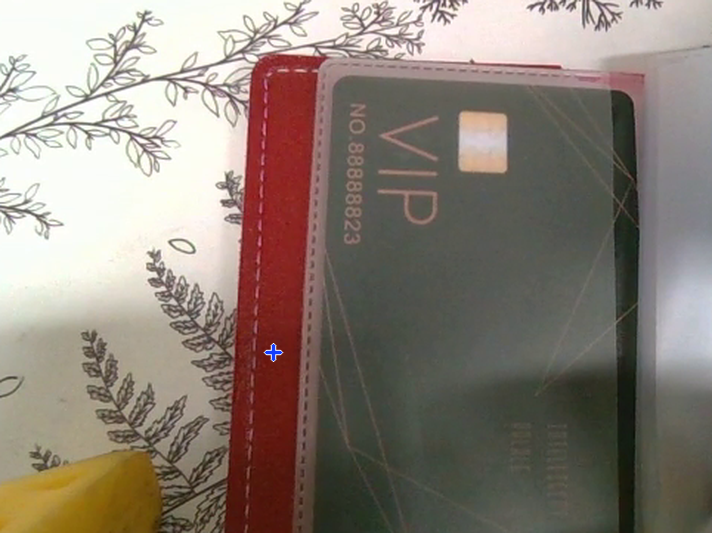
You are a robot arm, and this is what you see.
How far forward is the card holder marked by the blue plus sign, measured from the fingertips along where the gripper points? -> ~1 cm
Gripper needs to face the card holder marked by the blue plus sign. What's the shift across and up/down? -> left: 3 cm and up: 2 cm
